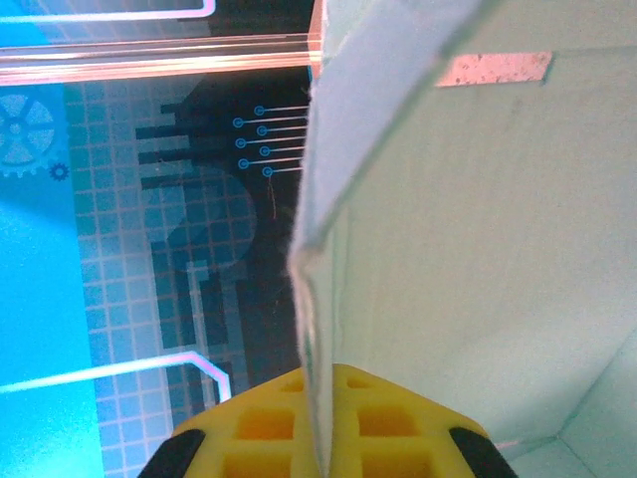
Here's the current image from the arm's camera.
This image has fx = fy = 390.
In the real scene, the surface at (60,146) and the surface at (65,289) are separated by 0.232 m, point to point.
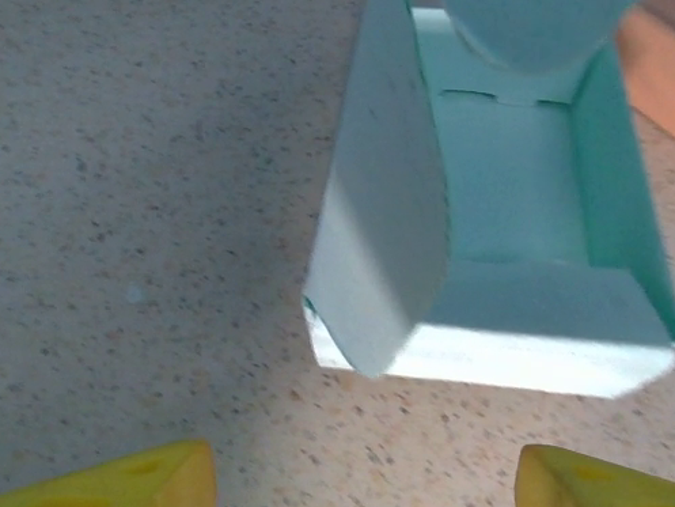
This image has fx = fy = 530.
In the real scene, the surface at (323,71) and the surface at (469,339) are separated by 0.172 m, point to point.
